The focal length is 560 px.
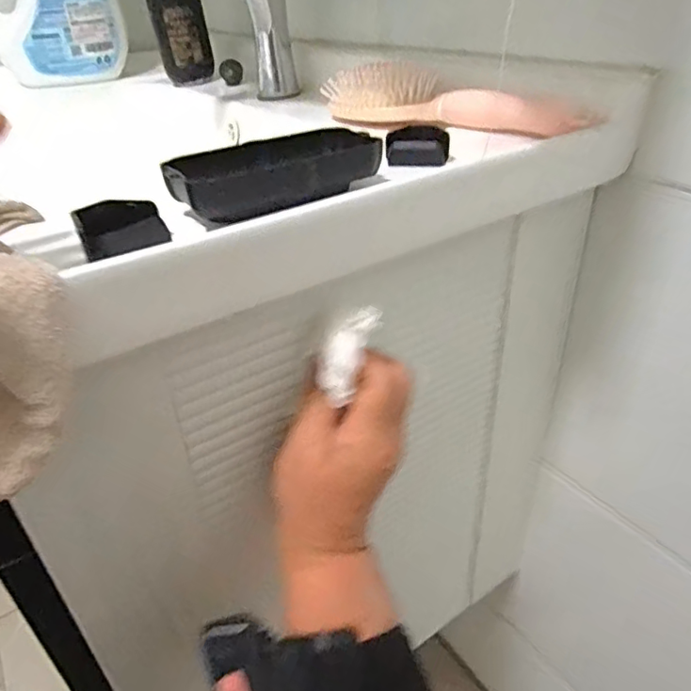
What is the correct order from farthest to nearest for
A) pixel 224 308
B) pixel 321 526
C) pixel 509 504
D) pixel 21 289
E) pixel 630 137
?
pixel 509 504
pixel 630 137
pixel 321 526
pixel 224 308
pixel 21 289

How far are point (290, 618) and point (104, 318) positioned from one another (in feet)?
0.604

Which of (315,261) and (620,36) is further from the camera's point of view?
(620,36)

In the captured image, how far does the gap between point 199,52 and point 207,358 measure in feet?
1.888

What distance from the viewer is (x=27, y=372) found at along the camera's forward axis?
0.198 metres

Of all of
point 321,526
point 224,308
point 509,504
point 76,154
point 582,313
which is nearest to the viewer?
point 224,308

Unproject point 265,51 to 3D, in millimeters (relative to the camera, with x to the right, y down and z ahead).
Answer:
(-85, -313, 595)

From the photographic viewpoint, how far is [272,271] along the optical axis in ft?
0.850

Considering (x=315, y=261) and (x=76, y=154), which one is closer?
(x=315, y=261)

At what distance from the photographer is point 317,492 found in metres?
0.302

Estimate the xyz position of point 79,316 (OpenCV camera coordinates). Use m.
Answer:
(-0.100, -0.011, 0.211)

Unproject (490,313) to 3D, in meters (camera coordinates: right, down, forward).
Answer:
(0.110, -0.024, 0.427)

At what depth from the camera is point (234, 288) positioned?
252 millimetres

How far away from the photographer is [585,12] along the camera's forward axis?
49.6 cm

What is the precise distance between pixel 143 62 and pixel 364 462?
815 millimetres

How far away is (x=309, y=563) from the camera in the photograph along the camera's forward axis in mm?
303

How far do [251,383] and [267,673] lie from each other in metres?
0.151

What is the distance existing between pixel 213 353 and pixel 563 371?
342mm

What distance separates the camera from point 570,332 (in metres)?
0.484

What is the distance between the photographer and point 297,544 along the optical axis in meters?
0.306

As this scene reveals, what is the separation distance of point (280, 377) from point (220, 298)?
0.087 meters

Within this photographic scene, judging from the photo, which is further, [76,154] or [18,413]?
[76,154]

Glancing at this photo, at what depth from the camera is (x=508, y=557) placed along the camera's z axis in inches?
24.66
